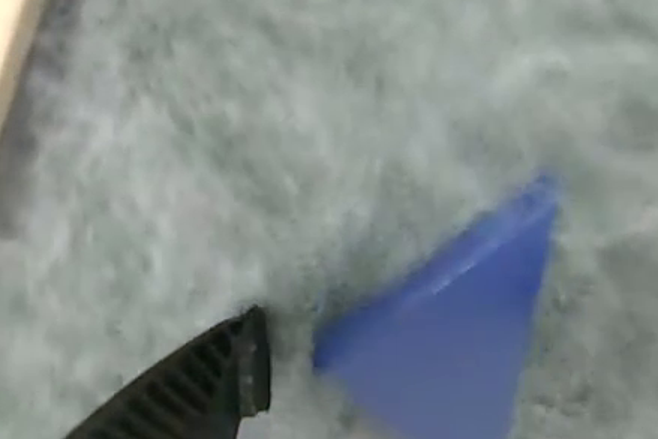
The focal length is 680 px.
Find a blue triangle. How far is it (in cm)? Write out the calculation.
Position in the image: (427, 357)
Opposite edges: (358, 308), (527, 346)
Apparent span = √((527 − 358)² + (346 − 308)²) = 173 px
Physical span ≈ 3.3 cm
Depth = focal length × physical span / apparent span = 680 × 3.3 / 173 = 13.0 cm
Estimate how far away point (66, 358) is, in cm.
12.7
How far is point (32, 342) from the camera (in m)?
0.125
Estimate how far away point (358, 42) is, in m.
0.106
